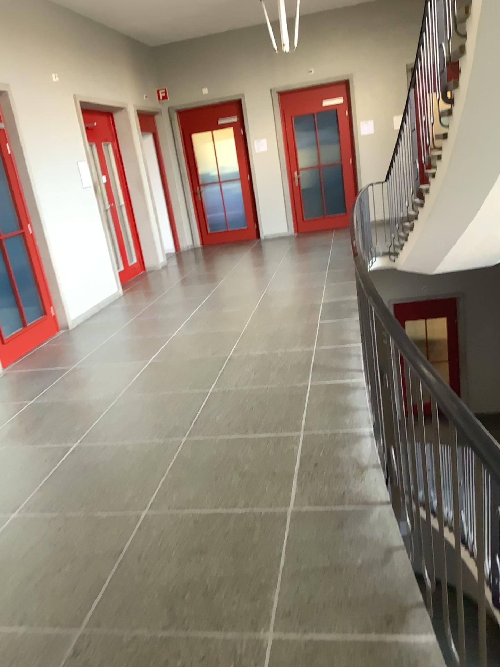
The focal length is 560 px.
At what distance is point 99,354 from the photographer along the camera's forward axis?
498cm

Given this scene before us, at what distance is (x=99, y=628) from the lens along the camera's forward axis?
198 cm

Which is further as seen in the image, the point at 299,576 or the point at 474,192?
the point at 474,192

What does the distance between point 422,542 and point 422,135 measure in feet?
12.1

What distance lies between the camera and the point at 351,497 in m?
2.48

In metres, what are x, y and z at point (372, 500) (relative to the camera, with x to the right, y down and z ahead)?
(0.53, 0.74, 2.44)

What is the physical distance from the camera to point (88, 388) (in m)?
4.23

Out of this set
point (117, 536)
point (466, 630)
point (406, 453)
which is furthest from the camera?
point (117, 536)

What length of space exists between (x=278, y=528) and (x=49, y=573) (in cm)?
96

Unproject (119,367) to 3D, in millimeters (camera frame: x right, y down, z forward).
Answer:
(-1082, 295, 4578)

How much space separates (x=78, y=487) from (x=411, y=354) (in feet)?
6.46

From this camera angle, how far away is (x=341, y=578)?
80.3 inches

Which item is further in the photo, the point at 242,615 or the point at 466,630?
the point at 242,615

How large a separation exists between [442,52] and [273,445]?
311 centimetres

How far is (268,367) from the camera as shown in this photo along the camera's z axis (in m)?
4.11

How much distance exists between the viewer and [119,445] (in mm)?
3262

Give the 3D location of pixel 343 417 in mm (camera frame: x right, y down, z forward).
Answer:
(541, 497, 3238)

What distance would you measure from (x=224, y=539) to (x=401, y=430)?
0.94 m

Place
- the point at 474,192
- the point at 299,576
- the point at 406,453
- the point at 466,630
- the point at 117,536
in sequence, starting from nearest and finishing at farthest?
1. the point at 466,630
2. the point at 406,453
3. the point at 299,576
4. the point at 117,536
5. the point at 474,192

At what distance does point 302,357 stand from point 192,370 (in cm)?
84

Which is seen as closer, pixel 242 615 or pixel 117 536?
pixel 242 615

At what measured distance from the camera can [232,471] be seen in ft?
9.27

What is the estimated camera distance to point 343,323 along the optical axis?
481 centimetres
